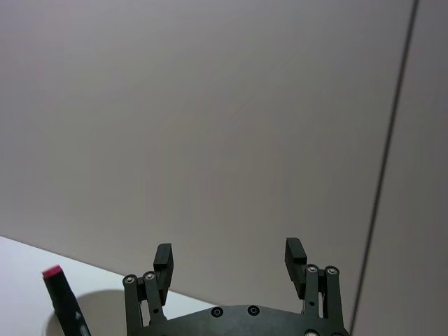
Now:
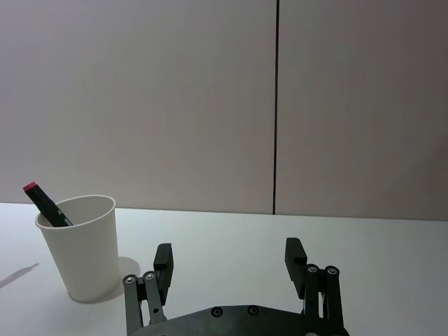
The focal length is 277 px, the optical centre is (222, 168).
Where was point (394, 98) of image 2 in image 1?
out of view
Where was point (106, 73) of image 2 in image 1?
[174, 131]
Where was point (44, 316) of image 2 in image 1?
out of view
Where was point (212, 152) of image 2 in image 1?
[279, 245]
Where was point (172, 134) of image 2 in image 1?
[234, 213]
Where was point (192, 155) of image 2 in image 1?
[254, 242]
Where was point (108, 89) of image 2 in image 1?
[172, 149]
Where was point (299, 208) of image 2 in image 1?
out of view
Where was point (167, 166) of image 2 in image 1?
[219, 249]
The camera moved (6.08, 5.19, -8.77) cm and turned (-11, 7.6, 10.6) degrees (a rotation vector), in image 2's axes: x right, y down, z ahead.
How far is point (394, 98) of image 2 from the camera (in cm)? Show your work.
Match in image 1: out of view, so can't triangulate
Depth by eye ≈ 43.8 cm
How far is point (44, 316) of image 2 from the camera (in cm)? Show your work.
Match in image 1: out of view, so can't triangulate
Depth by eye ≈ 33.2 cm
